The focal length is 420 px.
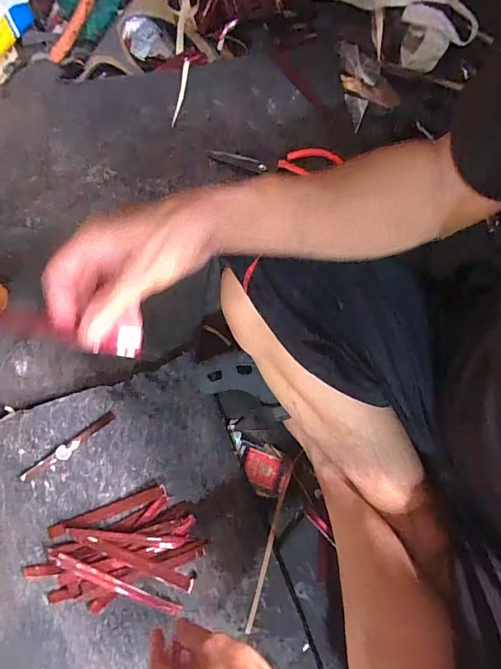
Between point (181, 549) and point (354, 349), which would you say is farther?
point (181, 549)

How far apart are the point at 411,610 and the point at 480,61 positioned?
29.61 inches

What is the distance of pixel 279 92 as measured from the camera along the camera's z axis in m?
0.681

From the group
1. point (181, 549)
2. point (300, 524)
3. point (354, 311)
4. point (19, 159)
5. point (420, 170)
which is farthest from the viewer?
point (19, 159)

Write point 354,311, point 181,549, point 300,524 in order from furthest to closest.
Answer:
point 300,524 → point 181,549 → point 354,311

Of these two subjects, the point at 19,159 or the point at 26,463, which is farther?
the point at 19,159

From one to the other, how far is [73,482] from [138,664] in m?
0.210

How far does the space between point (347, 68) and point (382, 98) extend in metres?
0.075

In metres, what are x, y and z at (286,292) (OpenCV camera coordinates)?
(0.034, -0.039, 0.399)

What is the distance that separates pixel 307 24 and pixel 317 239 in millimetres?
575

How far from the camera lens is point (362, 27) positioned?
0.689 meters

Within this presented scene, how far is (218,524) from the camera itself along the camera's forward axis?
503mm

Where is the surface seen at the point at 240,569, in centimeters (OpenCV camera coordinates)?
(-1.1, 27.5, 49.5)

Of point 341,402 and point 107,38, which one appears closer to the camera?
point 341,402

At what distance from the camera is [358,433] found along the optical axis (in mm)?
434

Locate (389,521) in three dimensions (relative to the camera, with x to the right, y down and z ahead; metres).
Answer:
(0.152, 0.205, 0.464)

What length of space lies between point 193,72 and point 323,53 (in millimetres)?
215

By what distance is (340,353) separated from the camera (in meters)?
0.405

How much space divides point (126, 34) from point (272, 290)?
56.7cm

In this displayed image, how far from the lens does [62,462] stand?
519 mm

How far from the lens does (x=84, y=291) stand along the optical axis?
319 millimetres

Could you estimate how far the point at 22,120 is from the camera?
63.2 cm

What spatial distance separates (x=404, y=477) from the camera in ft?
1.459
